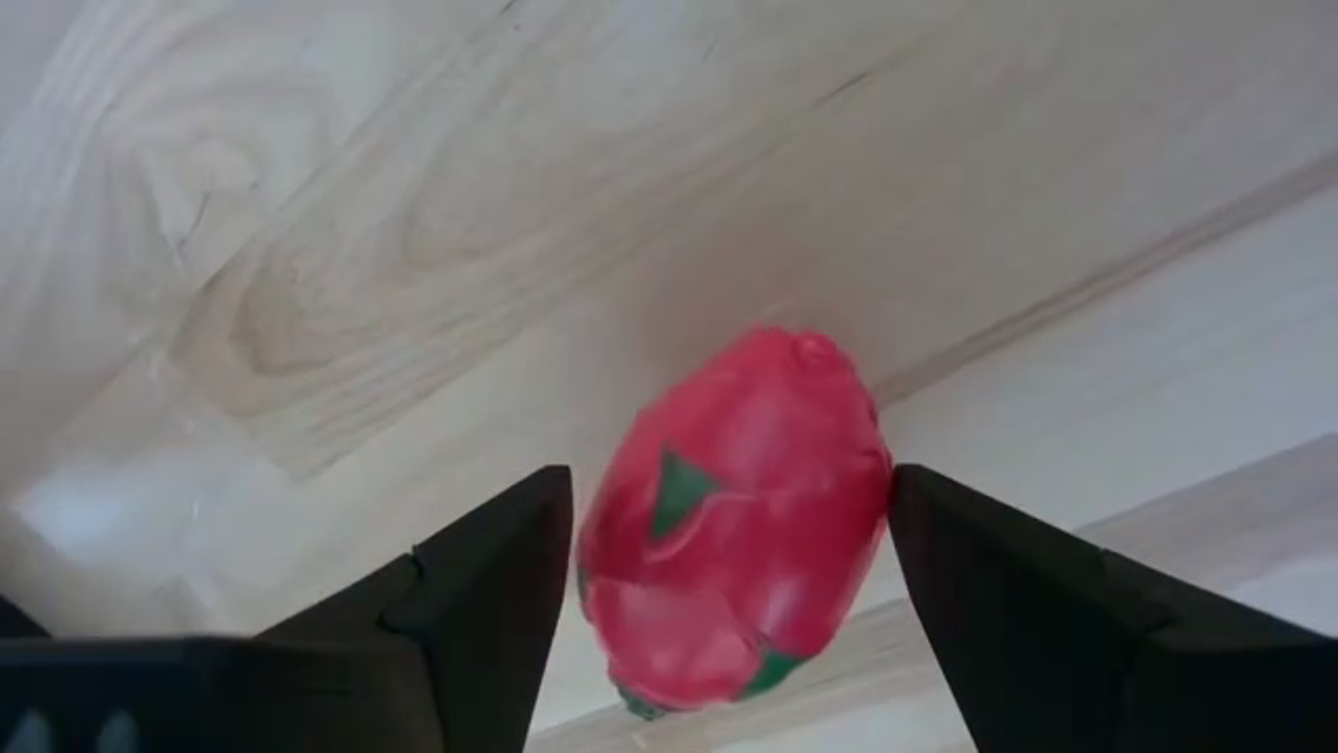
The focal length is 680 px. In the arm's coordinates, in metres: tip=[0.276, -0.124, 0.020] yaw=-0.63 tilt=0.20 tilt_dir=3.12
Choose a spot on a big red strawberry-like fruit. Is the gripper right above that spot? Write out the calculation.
Big red strawberry-like fruit: pixel (732, 532)
Spot straight below the gripper: (736, 500)
Offset right in the image ≈ 0.000 m
Offset up in the image ≈ 0.003 m
Image right, in the arm's axes = (cos(yaw), sin(yaw)) = (cos(-0.63), sin(-0.63)) = (0.808, -0.589)
Image up, in the arm's axes = (-sin(yaw), cos(yaw)) = (0.589, 0.808)
Move = offset right × image right + offset up × image up = 0.000 × (0.808, -0.589) + 0.003 × (0.589, 0.808) = (0.002, 0.002) m
Goal = tip + move = (0.276, -0.124) + (0.002, 0.002) = (0.278, -0.122) m
Distance to move = √(0.002² + 0.002²) = 0.003 m
Lined up (within 0.02 m)? 0.003 < 0.02, so yes
